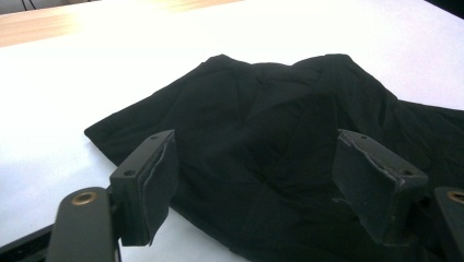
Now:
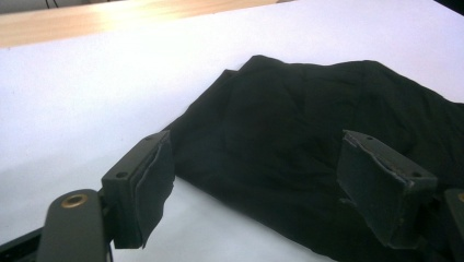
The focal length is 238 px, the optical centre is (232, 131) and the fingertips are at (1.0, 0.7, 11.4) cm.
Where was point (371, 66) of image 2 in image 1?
[332, 60]
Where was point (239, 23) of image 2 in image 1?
[209, 23]
